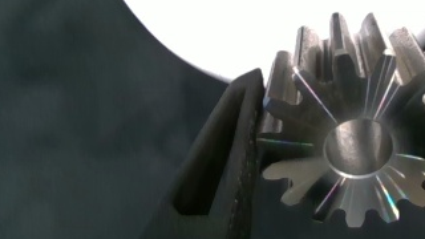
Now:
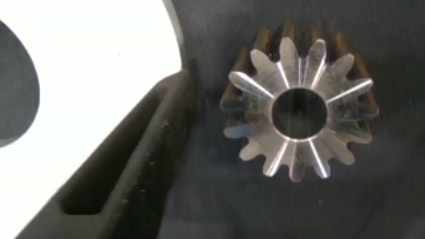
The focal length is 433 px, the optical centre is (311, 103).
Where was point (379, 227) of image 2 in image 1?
out of view
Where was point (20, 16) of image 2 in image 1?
out of view
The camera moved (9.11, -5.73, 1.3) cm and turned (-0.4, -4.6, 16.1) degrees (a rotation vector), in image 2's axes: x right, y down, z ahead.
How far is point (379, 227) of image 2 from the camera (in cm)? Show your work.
Same point in image 1: out of view, so can't triangulate
Estimated depth ≈ 16.0 cm
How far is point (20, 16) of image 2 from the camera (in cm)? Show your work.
Same point in image 1: out of view, so can't triangulate
Estimated depth ≈ 12.1 cm
